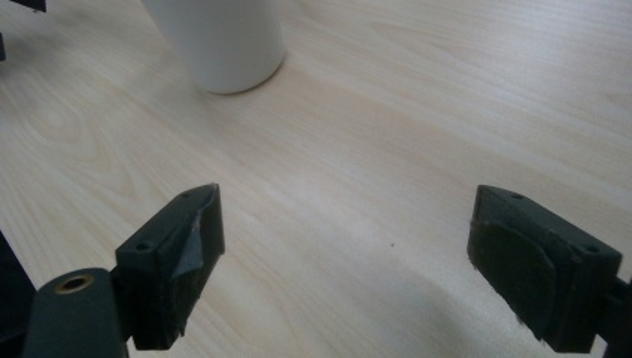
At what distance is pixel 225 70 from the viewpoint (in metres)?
0.200

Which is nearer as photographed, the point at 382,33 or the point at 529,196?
the point at 529,196

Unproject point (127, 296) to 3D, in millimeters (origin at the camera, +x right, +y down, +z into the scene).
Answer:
(-38, 24, 65)

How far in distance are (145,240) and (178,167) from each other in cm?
13.7

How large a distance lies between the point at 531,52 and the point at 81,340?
0.245 m

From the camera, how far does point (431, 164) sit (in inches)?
6.53

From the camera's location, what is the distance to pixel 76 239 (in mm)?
177

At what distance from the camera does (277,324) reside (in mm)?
136

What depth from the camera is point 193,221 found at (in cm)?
7.8

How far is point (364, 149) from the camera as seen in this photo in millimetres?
178

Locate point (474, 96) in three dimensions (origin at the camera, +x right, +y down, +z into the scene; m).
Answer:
(0.092, -0.047, 0.185)

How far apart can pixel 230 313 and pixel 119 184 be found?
0.111m

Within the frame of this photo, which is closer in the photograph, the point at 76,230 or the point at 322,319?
the point at 322,319

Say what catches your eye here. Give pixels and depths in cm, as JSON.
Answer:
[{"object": "cup", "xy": [219, 41], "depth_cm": 18.3}]

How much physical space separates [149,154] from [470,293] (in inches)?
7.55

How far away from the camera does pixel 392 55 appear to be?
0.215 metres

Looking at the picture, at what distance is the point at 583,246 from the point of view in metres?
0.063

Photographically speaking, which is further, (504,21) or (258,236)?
(504,21)
